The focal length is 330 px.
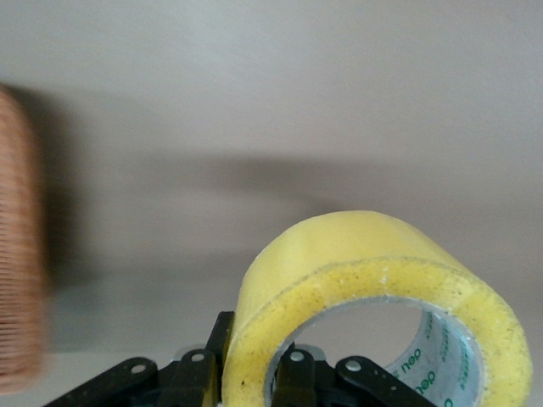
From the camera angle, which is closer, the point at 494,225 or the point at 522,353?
the point at 522,353

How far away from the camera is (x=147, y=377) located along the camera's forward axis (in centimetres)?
10.7

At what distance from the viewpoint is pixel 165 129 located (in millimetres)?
269

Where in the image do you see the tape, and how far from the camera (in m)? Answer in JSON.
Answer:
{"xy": [373, 296], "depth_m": 0.111}

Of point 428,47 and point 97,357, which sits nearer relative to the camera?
point 428,47

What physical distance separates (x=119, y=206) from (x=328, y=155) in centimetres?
18.8

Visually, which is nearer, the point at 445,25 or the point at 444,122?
the point at 445,25

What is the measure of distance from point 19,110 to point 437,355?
0.28 meters

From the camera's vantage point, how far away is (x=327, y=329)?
13.78 inches

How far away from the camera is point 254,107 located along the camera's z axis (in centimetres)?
27.1

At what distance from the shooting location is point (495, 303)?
11.2 centimetres

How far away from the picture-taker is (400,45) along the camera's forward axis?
0.27 m

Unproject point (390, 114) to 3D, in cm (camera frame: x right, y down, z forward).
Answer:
(10.1, -8.0, 28.3)

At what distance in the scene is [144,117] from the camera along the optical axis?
0.27 metres

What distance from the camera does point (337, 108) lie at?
10.92 inches

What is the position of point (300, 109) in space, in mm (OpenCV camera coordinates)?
(22, -82, 275)

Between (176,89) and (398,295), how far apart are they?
228 millimetres

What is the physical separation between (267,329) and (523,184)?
323 millimetres
